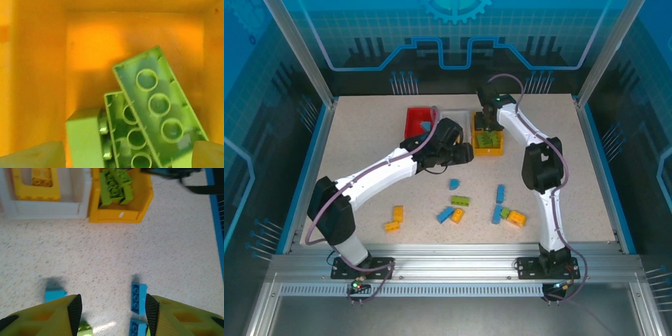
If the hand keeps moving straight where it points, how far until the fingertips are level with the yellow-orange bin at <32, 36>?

3.8 centimeters

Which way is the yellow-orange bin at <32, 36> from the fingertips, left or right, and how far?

4.5 centimeters left

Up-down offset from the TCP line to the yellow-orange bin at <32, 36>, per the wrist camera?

3.4 centimeters up

